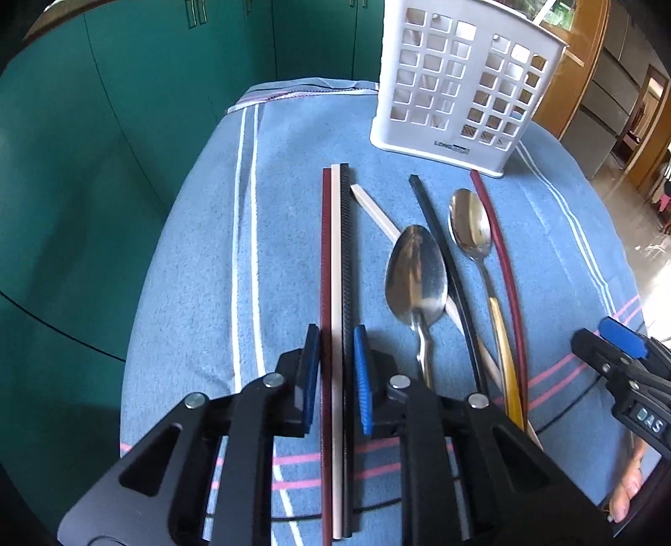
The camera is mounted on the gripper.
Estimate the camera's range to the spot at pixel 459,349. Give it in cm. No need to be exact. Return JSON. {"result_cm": 13}
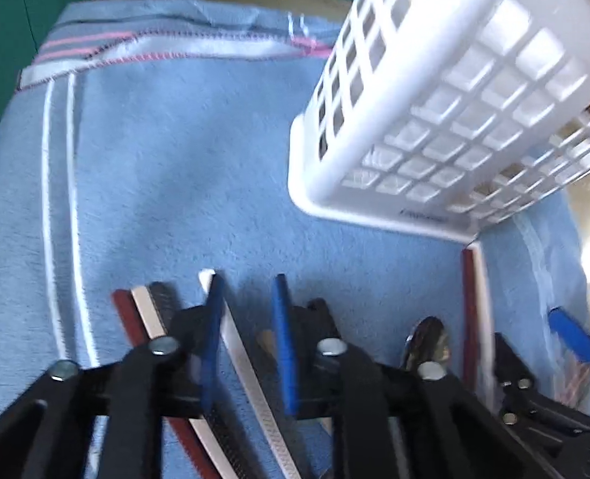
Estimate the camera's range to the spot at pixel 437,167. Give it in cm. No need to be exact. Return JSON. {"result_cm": 14}
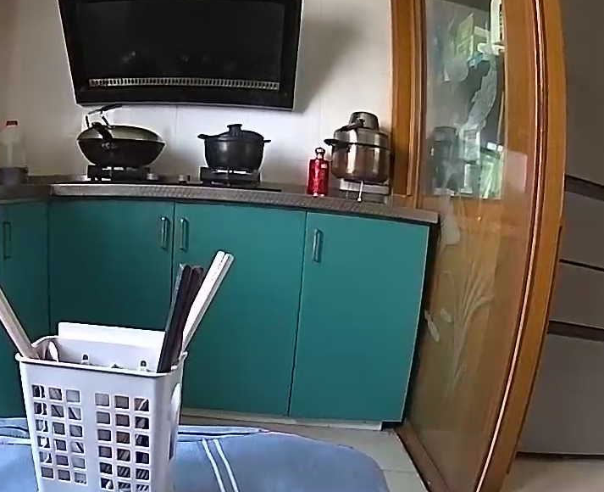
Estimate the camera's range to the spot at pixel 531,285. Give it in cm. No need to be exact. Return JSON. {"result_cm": 114}
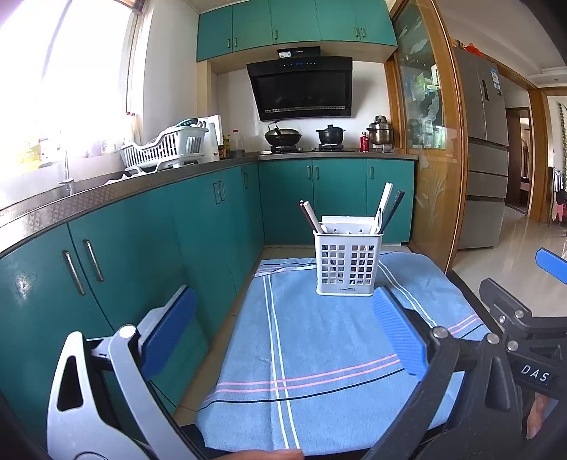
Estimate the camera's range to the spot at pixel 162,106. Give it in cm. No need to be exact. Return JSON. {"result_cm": 118}
